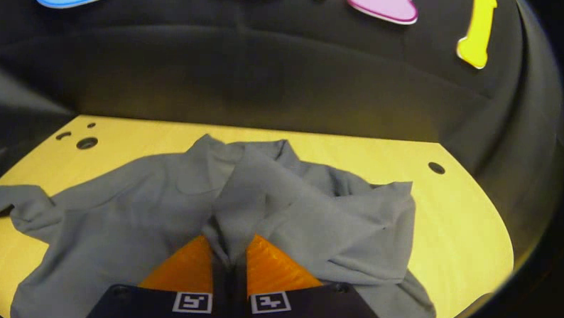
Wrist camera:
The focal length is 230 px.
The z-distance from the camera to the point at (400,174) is 46.4 centimetres.
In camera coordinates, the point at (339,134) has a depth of 57.8 centimetres.
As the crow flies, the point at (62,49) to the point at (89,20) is 10.7 centimetres.
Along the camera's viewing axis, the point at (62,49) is 23.9 centimetres out.
